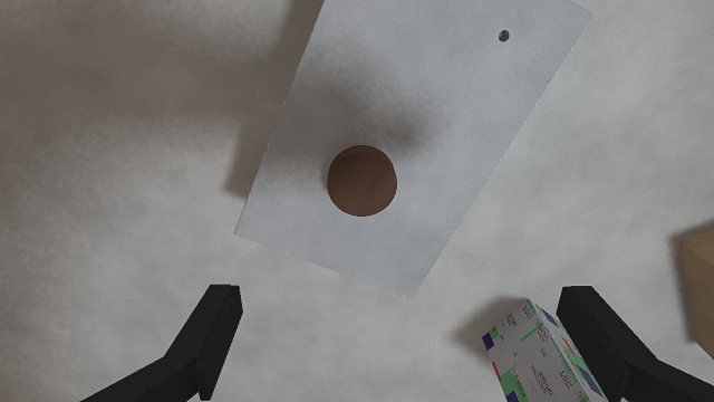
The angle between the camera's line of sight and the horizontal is 64 deg.
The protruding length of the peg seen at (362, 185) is 0.01 m.
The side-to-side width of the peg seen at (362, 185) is 0.03 m.
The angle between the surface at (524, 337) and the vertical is 0 deg.
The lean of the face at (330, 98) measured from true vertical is 90 deg.
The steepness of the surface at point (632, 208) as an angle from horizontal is 0 deg.
